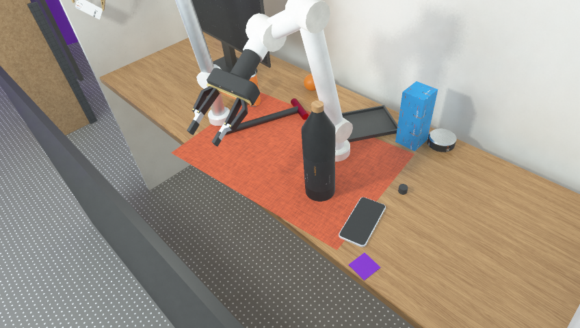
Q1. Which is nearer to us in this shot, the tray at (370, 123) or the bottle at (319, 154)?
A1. the bottle

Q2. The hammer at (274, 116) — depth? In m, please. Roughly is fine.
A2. 1.4 metres

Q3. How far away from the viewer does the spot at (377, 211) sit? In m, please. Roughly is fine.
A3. 1.1 metres

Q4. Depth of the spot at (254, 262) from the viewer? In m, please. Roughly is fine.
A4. 1.9 metres

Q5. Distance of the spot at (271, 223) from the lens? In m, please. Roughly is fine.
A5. 2.0 metres

